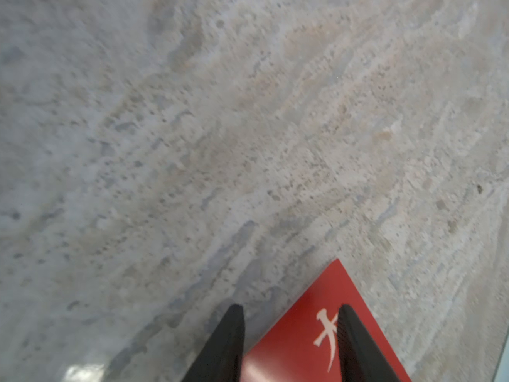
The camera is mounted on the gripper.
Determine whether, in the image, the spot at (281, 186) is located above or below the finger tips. Above
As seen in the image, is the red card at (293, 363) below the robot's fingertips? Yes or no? Yes
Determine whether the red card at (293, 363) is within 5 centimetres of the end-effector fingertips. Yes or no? Yes
